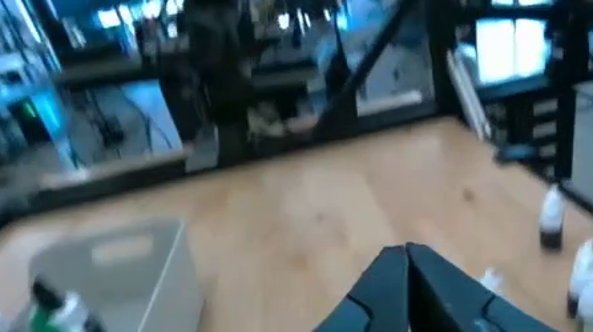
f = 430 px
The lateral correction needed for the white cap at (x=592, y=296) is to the right.
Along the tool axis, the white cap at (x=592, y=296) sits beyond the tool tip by 0.152 m.
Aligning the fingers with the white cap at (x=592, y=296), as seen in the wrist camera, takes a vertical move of 0.119 m down.
